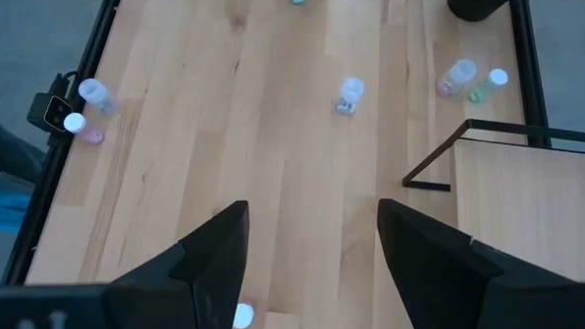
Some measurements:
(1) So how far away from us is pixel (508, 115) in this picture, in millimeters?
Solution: approximately 528 millimeters
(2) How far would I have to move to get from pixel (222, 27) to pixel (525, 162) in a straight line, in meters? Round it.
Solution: approximately 0.49 meters
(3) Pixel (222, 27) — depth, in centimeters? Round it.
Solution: approximately 55 centimeters
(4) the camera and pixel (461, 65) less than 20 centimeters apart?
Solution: no
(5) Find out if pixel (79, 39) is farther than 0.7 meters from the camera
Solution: yes
